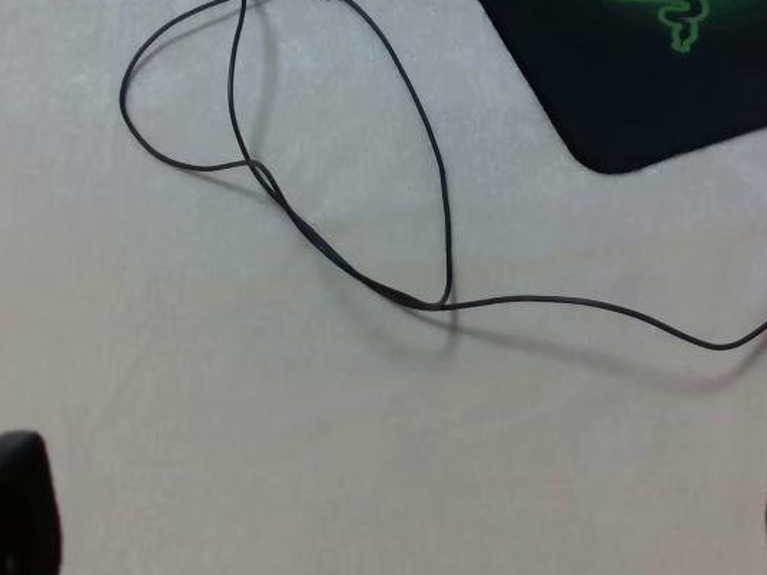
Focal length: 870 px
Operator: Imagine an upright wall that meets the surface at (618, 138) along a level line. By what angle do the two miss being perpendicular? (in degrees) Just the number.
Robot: 1
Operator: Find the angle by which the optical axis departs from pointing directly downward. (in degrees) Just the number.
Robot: 29
